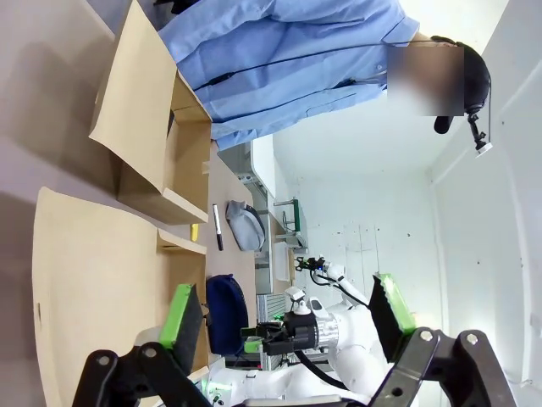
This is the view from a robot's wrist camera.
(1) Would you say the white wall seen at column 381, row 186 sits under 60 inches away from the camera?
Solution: no
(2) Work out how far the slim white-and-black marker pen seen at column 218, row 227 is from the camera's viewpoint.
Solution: about 34.6 inches
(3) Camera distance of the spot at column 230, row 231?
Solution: about 39.5 inches
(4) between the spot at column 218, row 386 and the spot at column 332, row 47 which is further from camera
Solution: the spot at column 218, row 386
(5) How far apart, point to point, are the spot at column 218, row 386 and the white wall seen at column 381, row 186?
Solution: about 138.4 inches
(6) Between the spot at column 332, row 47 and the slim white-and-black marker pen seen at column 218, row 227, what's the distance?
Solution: about 22.6 inches
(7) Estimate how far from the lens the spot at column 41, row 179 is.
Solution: about 11.5 inches
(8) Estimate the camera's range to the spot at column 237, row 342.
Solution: about 30.4 inches
